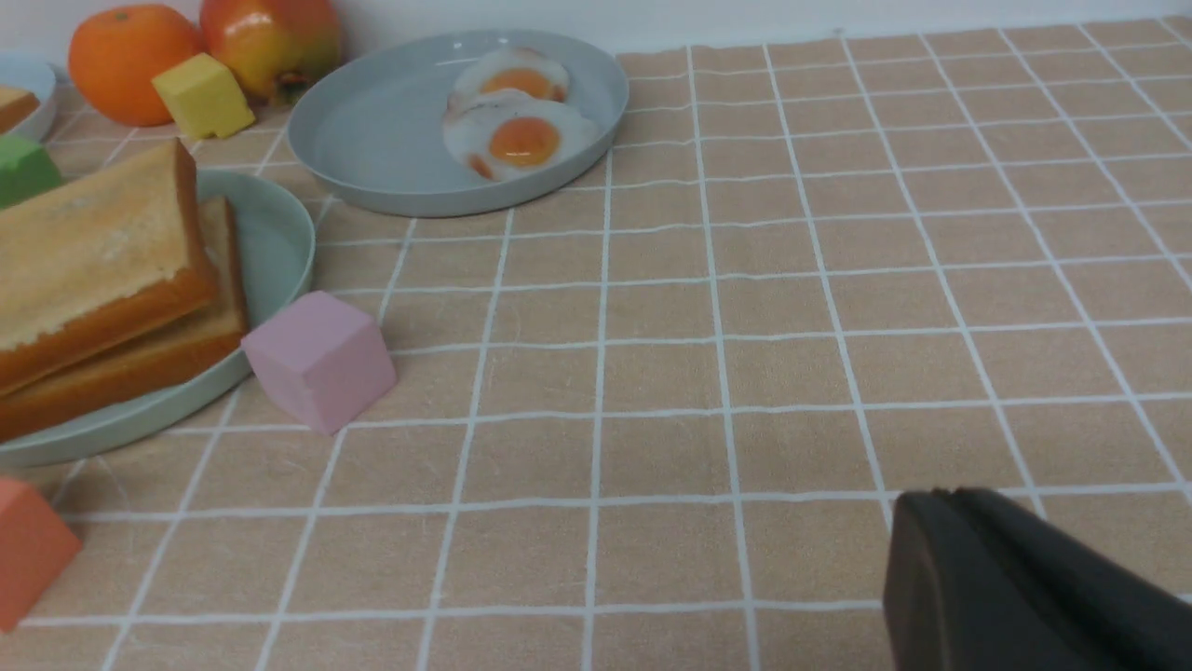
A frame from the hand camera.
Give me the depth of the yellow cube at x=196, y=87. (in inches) ~18.7 inches
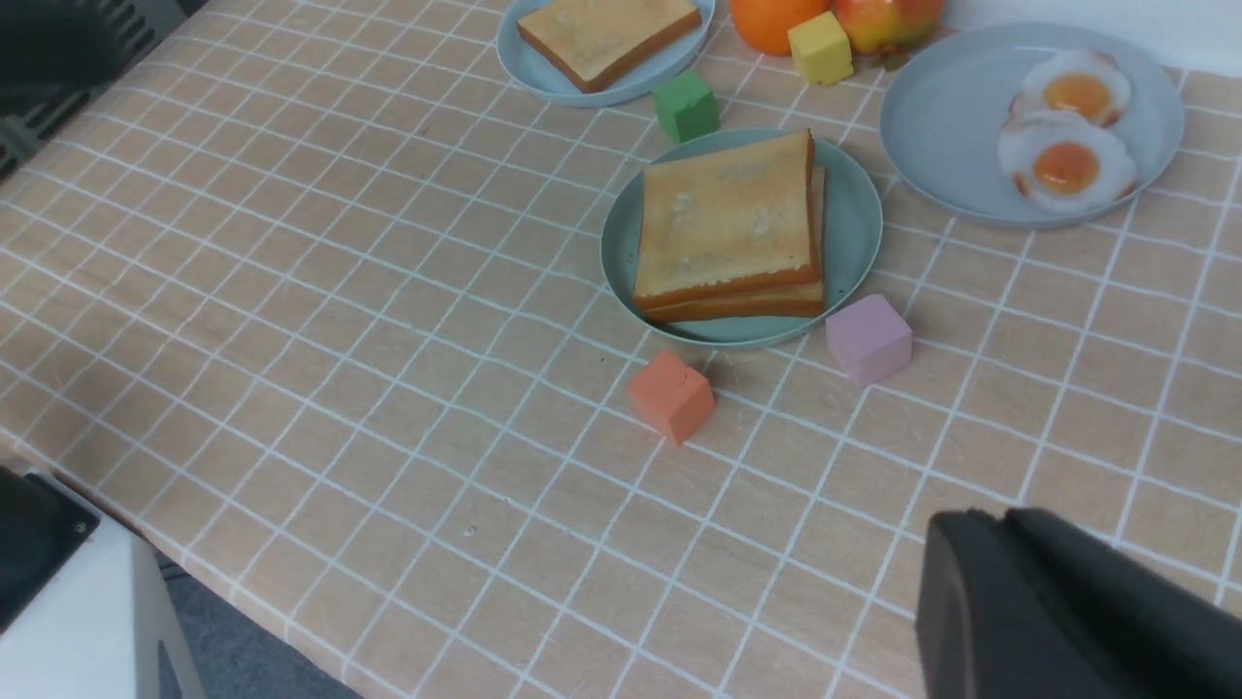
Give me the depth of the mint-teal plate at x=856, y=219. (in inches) ~22.9 inches
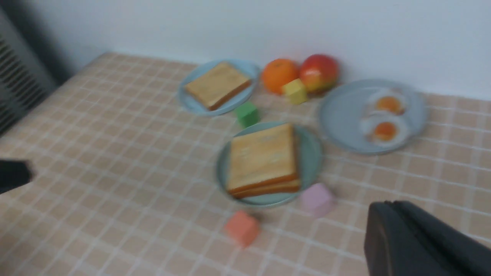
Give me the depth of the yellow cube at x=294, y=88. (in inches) ~27.4 inches
